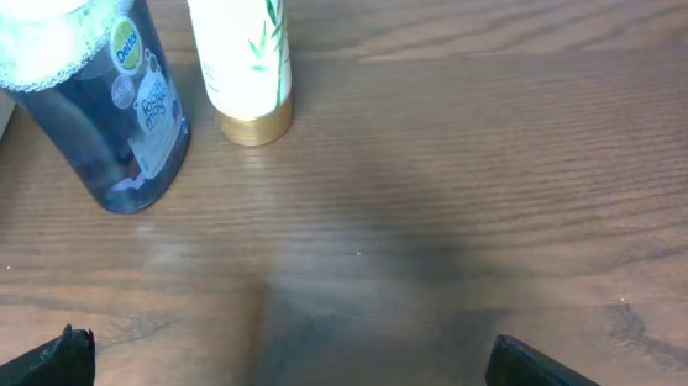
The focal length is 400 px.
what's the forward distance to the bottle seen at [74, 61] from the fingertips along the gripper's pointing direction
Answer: 3.5 in or so.
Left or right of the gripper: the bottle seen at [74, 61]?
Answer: The bottle seen at [74, 61]? left.
